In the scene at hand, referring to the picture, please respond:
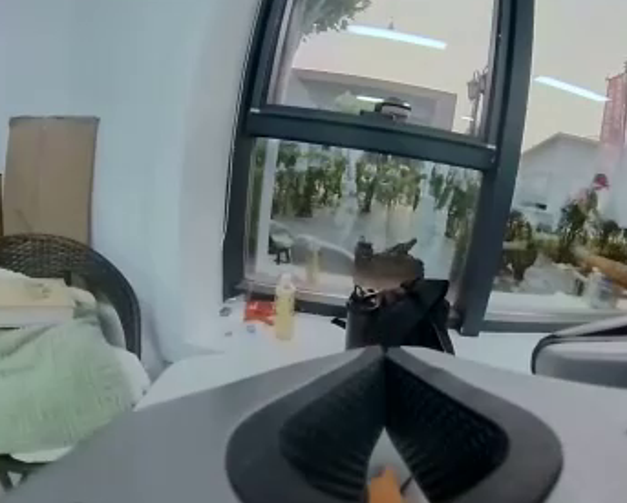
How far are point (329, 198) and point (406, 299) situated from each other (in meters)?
0.48

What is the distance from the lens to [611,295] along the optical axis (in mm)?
904

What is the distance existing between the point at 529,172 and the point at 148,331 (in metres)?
1.43

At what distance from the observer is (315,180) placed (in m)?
1.02

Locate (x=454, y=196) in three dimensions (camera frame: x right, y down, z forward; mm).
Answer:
(522, -202, 927)

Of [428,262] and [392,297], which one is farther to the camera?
[428,262]

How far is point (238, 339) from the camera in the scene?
2.819 ft

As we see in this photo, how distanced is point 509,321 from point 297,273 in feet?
2.92

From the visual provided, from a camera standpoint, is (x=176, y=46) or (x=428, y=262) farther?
(x=428, y=262)

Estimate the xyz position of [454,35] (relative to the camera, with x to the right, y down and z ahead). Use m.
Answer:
(0.463, -0.766, 0.711)

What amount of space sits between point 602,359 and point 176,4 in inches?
39.07

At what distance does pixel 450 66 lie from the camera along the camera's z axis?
74.9 cm

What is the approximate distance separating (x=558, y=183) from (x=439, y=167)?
51.5 centimetres

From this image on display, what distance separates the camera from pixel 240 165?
0.95m

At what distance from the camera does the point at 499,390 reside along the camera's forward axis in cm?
6.2

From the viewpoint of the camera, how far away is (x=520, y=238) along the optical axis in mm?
896

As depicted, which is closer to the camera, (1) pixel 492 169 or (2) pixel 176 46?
(2) pixel 176 46

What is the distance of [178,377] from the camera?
538 millimetres

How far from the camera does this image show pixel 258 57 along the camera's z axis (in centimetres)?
82.5

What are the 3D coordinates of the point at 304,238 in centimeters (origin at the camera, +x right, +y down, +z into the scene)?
(-3.7, -5.0, 110.3)

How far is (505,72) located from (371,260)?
87.1 cm
